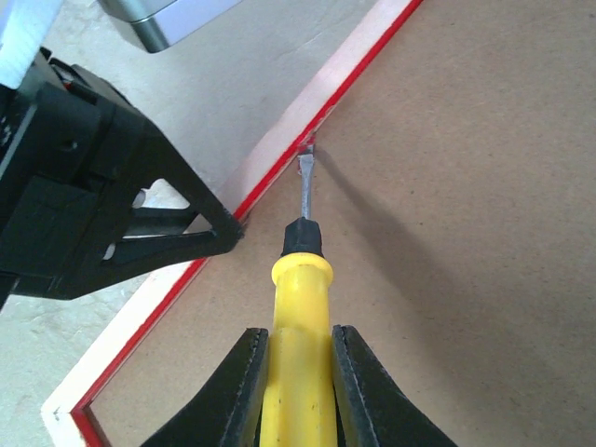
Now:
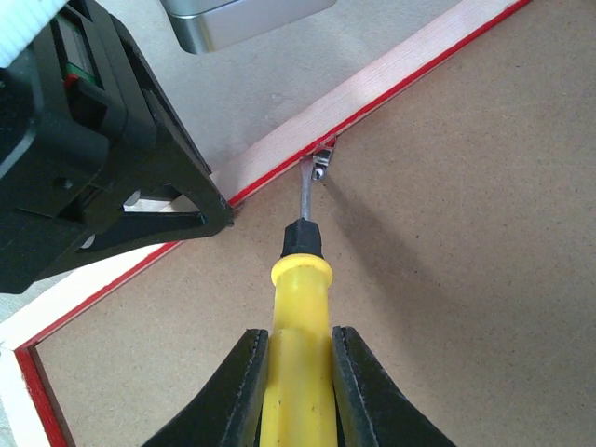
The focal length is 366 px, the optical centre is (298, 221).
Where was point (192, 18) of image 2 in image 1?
moved
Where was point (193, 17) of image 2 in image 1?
moved
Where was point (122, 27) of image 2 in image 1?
moved
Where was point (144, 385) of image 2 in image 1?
hidden
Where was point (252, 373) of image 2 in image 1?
on the gripper
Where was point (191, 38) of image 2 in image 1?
moved
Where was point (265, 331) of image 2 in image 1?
on the gripper
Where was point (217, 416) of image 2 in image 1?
on the gripper
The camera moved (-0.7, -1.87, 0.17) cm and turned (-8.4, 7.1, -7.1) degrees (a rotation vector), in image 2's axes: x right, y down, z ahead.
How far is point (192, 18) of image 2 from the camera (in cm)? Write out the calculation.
In image 1: it moved, so can't triangulate
Depth by eye ≈ 7.5 cm
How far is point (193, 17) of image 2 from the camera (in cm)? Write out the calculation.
In image 1: it moved, so can't triangulate
Depth by eye ≈ 7.5 cm
